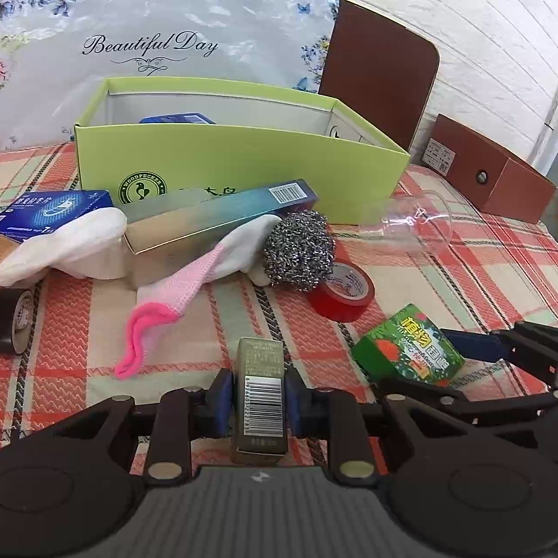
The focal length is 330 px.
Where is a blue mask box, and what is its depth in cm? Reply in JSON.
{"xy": [48, 210], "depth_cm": 18.6}
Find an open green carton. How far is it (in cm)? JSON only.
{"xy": [238, 161], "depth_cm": 22.3}
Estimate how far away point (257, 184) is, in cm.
24.3
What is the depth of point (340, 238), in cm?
28.8
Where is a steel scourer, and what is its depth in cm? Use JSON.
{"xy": [300, 249], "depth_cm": 19.6}
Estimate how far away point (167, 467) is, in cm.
6.2
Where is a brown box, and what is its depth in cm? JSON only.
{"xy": [488, 168], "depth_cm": 39.9}
